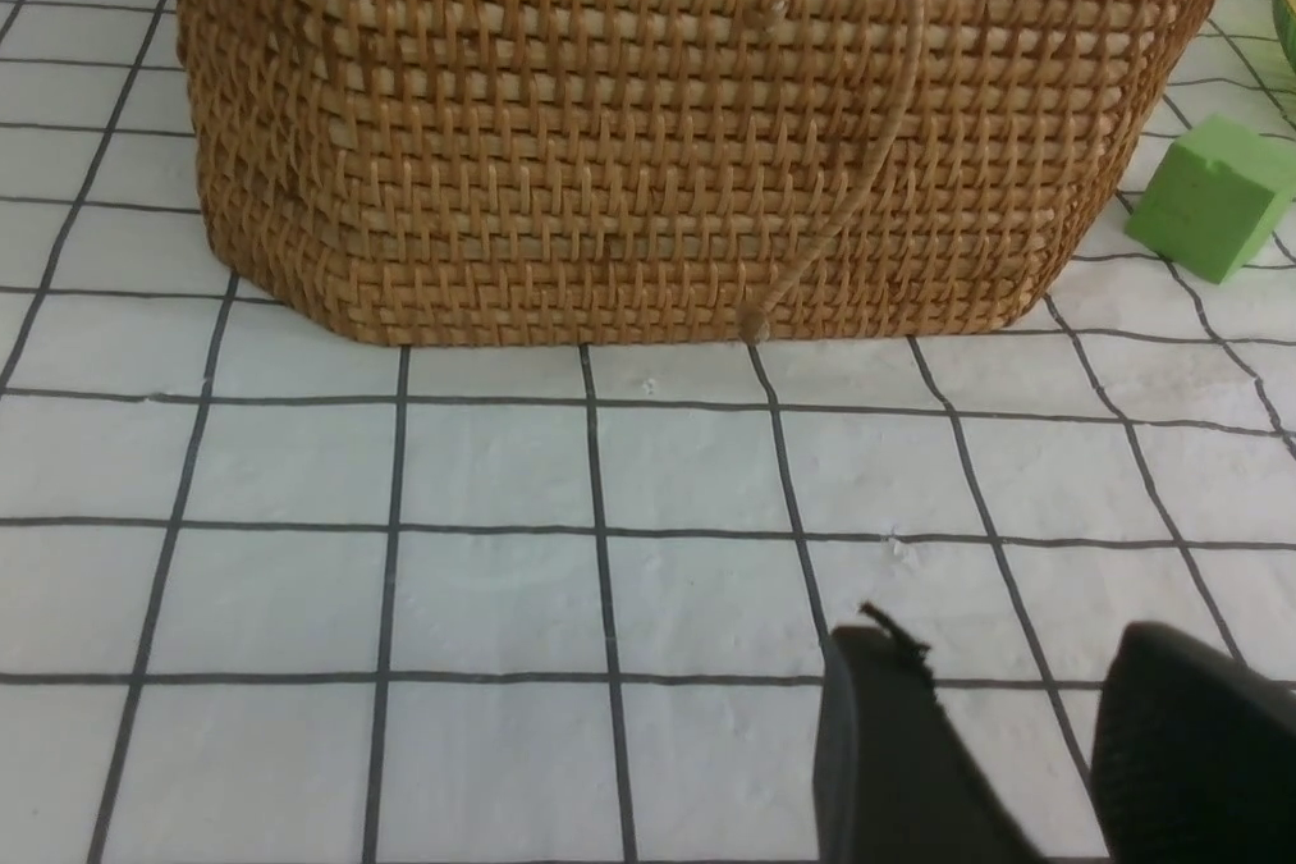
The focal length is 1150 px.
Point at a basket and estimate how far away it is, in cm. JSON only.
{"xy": [628, 133], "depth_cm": 26.3}
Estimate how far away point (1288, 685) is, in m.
0.248
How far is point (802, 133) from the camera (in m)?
0.269
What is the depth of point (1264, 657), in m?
0.253
